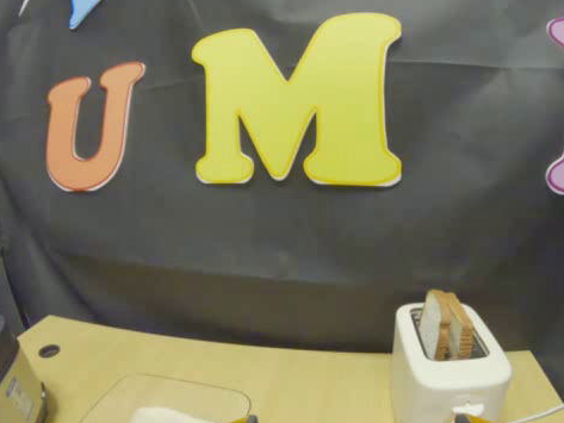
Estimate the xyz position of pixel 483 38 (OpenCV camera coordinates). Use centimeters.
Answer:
(27.3, -30.6, 47.4)

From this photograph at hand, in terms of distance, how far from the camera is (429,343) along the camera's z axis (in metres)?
0.437

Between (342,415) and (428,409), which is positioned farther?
(342,415)

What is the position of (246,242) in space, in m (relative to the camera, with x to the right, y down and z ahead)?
(-0.061, 0.057, 0.667)

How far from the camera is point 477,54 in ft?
1.574

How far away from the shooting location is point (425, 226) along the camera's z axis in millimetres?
545

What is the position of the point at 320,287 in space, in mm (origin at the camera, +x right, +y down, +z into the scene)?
(62, 141, 633)

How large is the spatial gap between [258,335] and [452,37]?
26.53 inches

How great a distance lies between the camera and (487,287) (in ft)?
1.767

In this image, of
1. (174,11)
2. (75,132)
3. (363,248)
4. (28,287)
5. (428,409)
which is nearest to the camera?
(428,409)

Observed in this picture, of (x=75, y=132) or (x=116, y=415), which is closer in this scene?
(x=116, y=415)

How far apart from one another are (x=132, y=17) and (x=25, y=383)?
80.5 cm

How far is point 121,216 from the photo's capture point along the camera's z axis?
0.773m

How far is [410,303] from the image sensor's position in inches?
22.99

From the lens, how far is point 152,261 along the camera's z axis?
75.5 centimetres

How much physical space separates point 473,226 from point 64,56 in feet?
3.308

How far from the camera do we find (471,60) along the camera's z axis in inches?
19.06

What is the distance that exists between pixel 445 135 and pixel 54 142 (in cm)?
85.6

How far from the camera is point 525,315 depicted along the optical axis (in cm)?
53.7

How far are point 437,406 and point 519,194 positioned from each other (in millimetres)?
346

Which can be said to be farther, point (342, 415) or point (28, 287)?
point (28, 287)

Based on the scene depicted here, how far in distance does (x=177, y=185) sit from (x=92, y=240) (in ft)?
0.941

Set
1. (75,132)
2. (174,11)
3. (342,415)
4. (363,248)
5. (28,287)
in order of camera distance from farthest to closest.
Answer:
(28,287), (75,132), (174,11), (363,248), (342,415)
